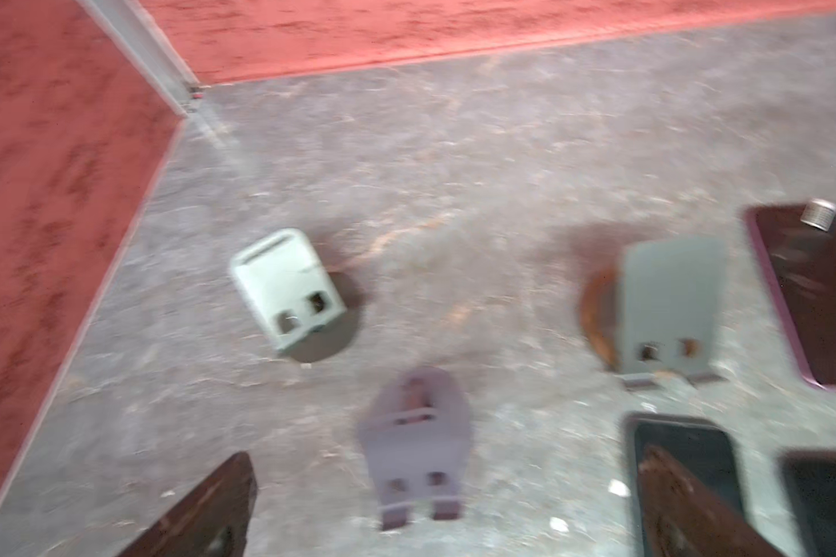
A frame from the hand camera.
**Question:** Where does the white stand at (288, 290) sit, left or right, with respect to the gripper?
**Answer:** left

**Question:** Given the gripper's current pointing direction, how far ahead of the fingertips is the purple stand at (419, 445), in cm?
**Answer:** about 10.0 cm

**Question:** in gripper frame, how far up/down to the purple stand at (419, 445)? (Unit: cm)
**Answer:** down by 11.7 cm

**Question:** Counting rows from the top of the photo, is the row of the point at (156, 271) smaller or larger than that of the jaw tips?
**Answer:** smaller

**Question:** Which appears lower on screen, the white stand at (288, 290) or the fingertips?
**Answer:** the fingertips

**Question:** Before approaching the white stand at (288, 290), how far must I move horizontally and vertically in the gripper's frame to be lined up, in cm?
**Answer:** left by 12.3 cm, down by 7.7 cm

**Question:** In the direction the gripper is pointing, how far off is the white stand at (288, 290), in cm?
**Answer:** about 20.3 cm

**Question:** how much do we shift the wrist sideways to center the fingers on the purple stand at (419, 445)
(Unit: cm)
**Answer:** left by 1.4 cm

